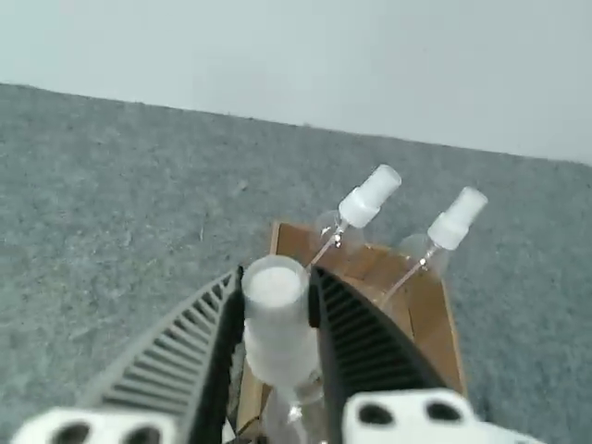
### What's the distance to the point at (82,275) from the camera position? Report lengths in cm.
37.7 centimetres

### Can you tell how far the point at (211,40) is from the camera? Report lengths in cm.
49.5 centimetres

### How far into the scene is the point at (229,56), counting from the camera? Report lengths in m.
0.513 metres

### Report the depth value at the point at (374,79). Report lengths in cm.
55.3 centimetres

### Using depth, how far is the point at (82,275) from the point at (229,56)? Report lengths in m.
0.307 metres

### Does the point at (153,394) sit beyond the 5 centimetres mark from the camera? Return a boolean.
True

